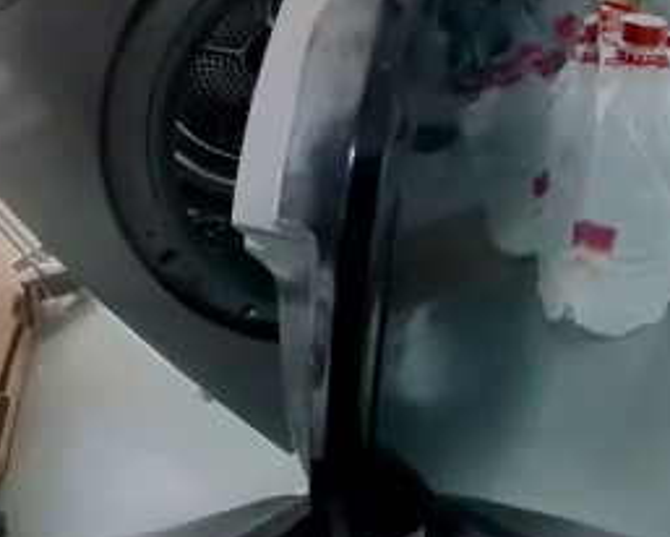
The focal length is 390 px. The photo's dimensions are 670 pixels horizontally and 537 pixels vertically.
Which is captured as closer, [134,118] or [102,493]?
[134,118]

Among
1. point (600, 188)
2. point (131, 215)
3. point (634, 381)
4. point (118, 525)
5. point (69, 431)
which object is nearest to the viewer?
point (131, 215)

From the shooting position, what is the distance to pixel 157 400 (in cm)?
92.0

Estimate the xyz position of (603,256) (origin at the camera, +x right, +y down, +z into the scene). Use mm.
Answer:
(444, -27, 568)

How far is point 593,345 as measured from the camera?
0.661 m

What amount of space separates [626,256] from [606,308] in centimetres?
12.5

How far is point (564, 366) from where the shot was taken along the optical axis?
0.653 metres

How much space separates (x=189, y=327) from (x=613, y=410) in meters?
0.692

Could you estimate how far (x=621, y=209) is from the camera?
1.629ft

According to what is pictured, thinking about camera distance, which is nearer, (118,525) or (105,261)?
(105,261)

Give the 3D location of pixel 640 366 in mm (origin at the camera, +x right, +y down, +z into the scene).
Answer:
(574, 178, 599)

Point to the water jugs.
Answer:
[650, 168]

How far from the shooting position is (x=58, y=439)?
0.926 meters

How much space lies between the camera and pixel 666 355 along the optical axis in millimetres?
591

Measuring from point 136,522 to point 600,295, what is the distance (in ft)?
3.372

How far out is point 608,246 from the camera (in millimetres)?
550

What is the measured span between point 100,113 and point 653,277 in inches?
31.00

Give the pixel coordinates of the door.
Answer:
(426, 102)

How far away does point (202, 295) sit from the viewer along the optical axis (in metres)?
0.416
